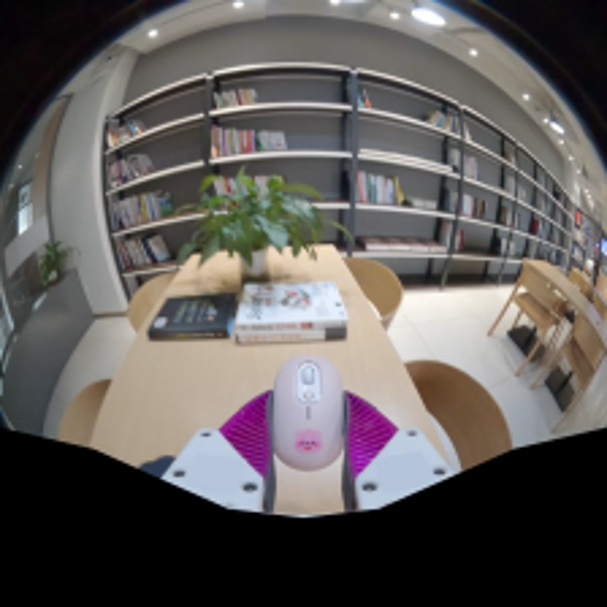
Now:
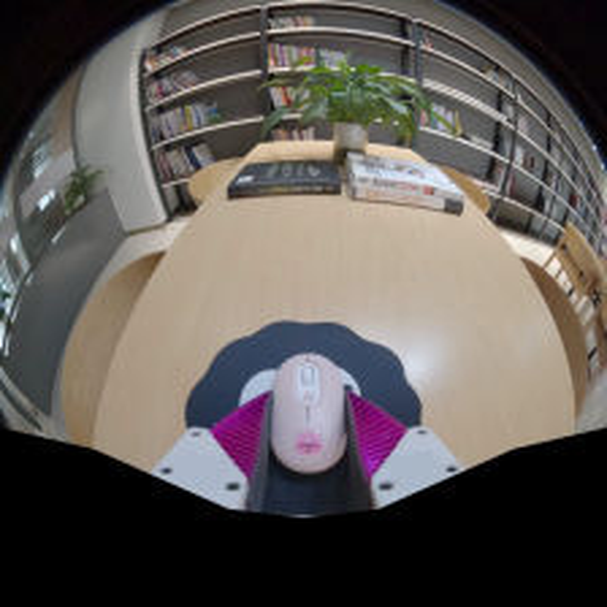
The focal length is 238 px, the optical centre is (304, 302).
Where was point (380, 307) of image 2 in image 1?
hidden
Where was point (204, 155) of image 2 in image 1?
[158, 247]
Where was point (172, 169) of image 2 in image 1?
[131, 259]
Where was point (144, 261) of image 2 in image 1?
[98, 386]
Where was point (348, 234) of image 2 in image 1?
[221, 386]
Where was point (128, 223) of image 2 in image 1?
[95, 305]
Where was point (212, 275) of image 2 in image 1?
[134, 414]
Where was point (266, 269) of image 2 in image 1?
[163, 416]
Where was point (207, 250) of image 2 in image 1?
[131, 393]
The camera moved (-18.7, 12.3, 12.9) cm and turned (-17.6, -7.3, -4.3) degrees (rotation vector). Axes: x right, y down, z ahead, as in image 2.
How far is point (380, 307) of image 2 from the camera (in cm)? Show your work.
Match in image 1: hidden, so can't triangulate
Depth by eye ≈ 26.9 cm
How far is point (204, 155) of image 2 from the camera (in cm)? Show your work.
Match in image 1: (158, 247)
Lens distortion: too large to triangulate
Depth by eye ≈ 165.3 cm
